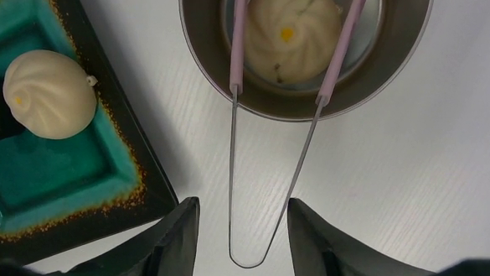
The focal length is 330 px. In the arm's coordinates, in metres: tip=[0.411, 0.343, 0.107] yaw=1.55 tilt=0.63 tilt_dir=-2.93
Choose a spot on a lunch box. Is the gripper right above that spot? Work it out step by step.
Lunch box: pixel (203, 39)
Spot straight below the gripper: (266, 155)
Error right in the image ≈ -0.028 m
Error up in the image ≈ 0.075 m
Image right, in the arm's axes = (cos(yaw), sin(yaw)) = (cos(1.55), sin(1.55)) = (0.021, 1.000)
Image up, in the arm's axes = (-sin(yaw), cos(yaw)) = (-1.000, 0.021)
Move = error right · image right + error up · image up = -0.028 · (0.021, 1.000) + 0.075 · (-1.000, 0.021) = (-0.076, -0.026) m
Target = tip + move = (0.411, 0.343) + (-0.076, -0.026) = (0.335, 0.317) m
Distance to move = √((-0.076)² + (-0.026)²) = 0.080 m
Lined up (within 0.02 m)? 0.080 ≥ 0.02, so no
